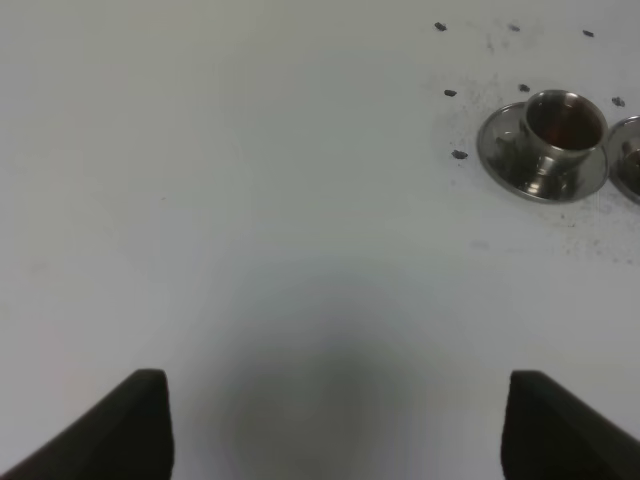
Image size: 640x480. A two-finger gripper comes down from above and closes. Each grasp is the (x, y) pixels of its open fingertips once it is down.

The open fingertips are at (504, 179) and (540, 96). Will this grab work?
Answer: Yes

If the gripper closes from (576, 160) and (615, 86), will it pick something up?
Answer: No

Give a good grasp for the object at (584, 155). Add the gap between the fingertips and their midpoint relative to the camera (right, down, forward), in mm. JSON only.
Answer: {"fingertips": [[490, 155], [606, 146]], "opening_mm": 86, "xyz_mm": [161, -60, 428]}

